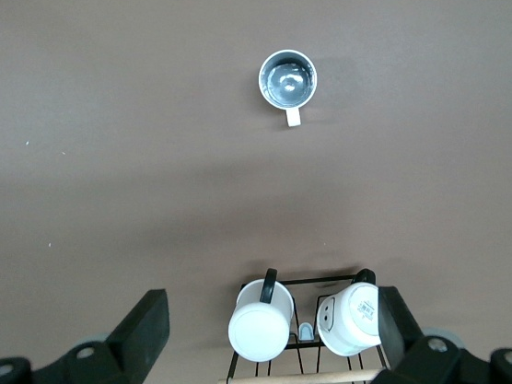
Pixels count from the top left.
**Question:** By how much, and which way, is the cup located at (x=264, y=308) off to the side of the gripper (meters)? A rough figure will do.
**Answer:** Should be 0.03m left.

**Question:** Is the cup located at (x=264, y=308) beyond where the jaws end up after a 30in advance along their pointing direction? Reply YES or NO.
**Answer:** NO

